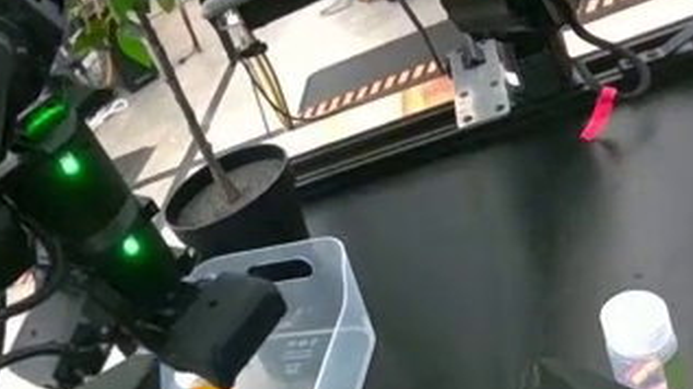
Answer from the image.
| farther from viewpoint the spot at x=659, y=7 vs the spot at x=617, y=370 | spot at x=659, y=7 |
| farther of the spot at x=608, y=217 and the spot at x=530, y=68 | spot at x=530, y=68 |
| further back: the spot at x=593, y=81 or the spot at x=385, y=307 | spot at x=593, y=81 |
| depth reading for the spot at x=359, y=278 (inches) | 23 |
